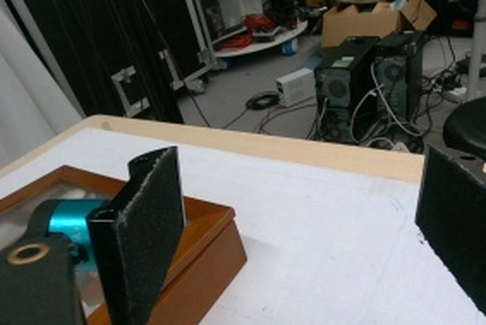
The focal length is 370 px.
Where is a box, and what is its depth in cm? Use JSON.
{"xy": [363, 16], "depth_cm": 228.5}
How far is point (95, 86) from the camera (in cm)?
186.1
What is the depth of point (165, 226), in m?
0.106
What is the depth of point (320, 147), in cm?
50.3
